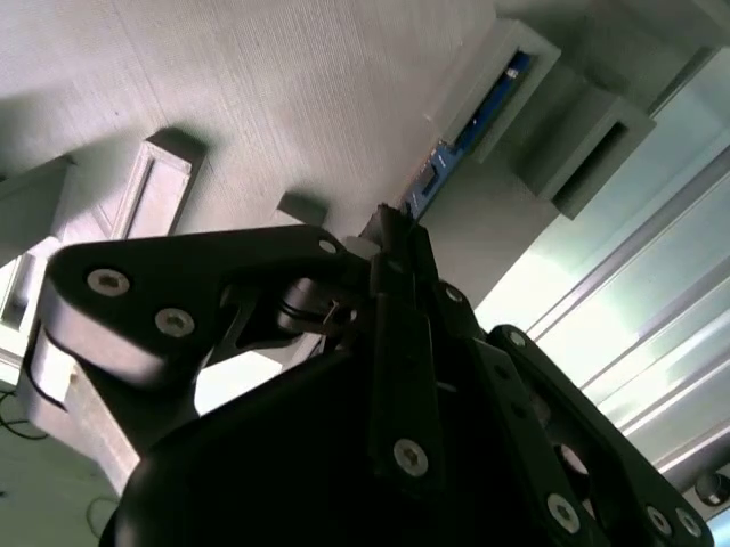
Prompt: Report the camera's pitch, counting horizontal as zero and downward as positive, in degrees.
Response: 57 deg

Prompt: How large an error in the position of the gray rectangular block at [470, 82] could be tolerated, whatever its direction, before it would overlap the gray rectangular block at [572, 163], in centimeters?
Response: 2.0 centimetres

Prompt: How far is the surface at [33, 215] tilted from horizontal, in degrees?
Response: 81 deg

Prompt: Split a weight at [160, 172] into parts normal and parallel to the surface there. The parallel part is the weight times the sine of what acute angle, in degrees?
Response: 5 deg

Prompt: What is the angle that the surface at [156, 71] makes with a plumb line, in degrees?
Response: 90 deg

